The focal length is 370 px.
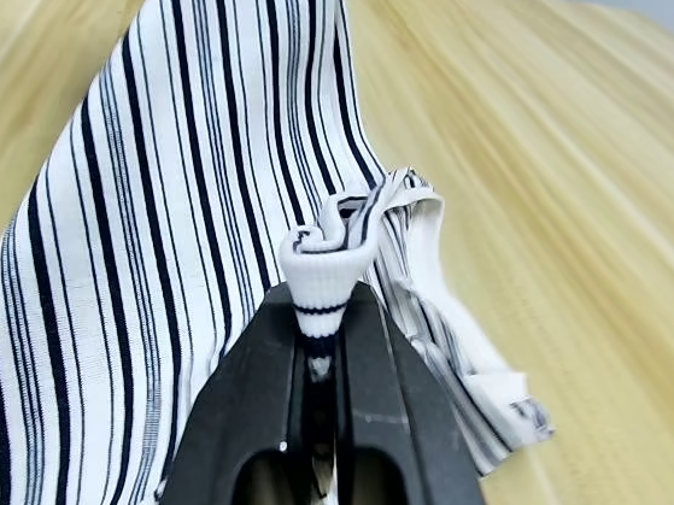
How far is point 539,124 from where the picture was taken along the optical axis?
0.401 meters

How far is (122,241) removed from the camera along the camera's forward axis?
0.584 feet

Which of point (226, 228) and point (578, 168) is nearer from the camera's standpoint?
point (226, 228)

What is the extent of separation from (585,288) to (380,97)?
0.828ft

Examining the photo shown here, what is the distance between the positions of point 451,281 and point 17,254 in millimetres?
230

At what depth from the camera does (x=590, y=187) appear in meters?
0.339

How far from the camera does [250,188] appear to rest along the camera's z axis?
0.707 feet

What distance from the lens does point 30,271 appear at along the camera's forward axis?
161mm

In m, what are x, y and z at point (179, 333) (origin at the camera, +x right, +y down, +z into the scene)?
(-0.074, 0.038, 0.170)

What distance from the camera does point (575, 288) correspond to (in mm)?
254

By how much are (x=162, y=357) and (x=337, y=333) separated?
0.128 meters

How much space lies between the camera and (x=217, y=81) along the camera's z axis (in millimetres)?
174

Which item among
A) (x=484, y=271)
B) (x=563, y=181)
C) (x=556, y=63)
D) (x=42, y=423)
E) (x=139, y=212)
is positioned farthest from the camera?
(x=556, y=63)

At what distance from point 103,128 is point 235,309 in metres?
0.106

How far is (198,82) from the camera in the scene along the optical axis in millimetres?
171

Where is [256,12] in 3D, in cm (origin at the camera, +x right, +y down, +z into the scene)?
(-3.6, -10.7, 16.5)

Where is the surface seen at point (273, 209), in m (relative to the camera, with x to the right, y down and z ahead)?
(-0.039, -0.026, 0.221)

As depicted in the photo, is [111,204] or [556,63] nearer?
[111,204]

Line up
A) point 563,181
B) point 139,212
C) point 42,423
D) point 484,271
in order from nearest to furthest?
point 42,423
point 139,212
point 484,271
point 563,181

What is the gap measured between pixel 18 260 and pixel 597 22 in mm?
957

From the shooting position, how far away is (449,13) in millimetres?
584

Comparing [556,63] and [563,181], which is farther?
[556,63]

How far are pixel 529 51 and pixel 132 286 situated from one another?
607 mm
